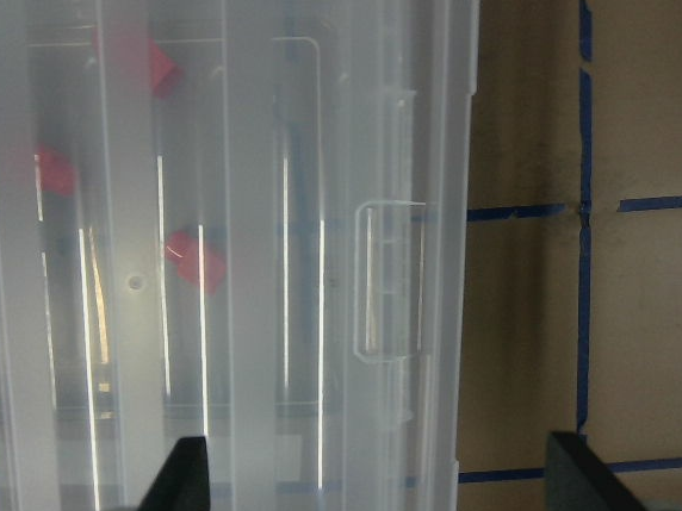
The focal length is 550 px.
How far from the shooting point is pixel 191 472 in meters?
0.130

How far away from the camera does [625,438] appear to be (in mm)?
505

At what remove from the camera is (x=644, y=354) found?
0.492 meters

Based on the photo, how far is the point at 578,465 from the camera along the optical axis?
0.419ft

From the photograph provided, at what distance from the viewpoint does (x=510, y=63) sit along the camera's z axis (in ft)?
1.468

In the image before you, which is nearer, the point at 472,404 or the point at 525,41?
the point at 525,41

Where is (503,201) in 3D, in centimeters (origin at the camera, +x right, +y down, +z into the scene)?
(13.8, -4.5, 46.7)

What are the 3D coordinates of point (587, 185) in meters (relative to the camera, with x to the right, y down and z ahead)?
(0.208, -0.059, 0.465)

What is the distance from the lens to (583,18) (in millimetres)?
442

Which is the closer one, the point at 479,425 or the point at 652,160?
the point at 652,160

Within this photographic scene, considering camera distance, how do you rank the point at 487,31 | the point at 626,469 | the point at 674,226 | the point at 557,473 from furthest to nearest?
the point at 626,469
the point at 674,226
the point at 487,31
the point at 557,473

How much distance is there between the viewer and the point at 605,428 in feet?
1.650

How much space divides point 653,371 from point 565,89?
0.261 meters

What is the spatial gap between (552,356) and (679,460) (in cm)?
16.0

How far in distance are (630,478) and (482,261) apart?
250mm

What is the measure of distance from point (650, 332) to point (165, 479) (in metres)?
0.481

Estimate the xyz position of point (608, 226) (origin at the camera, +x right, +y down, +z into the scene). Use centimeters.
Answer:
(22.9, -2.5, 47.2)

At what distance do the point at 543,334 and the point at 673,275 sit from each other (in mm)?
123

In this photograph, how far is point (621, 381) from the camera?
49.6 cm

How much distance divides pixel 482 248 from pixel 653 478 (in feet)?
0.897

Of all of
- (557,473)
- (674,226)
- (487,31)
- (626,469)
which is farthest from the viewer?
(626,469)

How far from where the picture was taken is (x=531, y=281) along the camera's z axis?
47.9cm

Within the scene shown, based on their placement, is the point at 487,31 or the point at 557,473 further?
the point at 487,31
